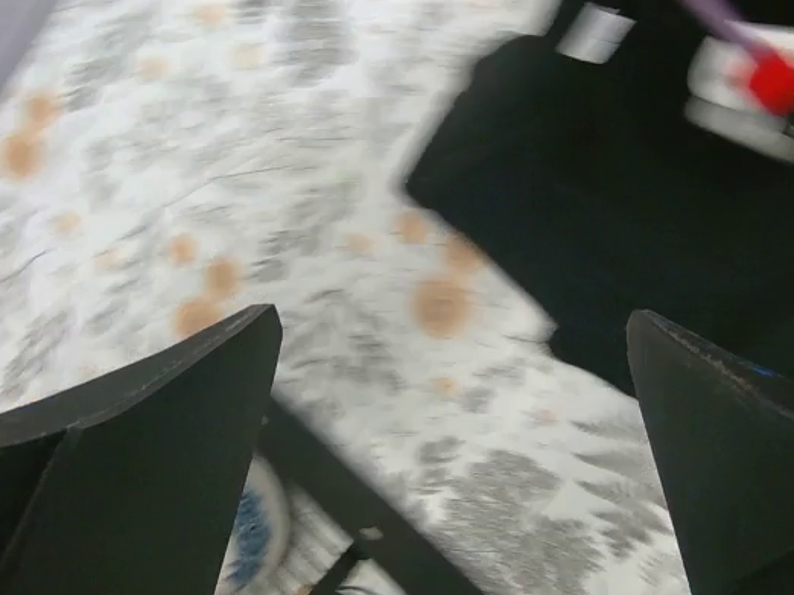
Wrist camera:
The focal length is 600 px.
Q: how wide would u say the white label seen at 598,29 is
No need to be exact. Tell me briefly.
A: I'd estimate 30 millimetres.
Q: How far back from the lens is the white label seen at 598,29? No need to be exact. Tell me briefly.
A: Around 351 millimetres.
